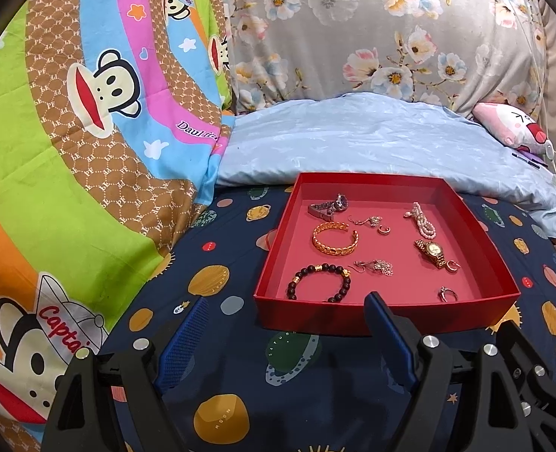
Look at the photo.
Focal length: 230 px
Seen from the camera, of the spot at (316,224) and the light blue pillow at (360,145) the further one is the light blue pillow at (360,145).
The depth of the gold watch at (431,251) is 226 mm.
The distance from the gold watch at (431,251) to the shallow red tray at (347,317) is 148 mm.
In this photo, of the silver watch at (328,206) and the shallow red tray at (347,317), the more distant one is the silver watch.
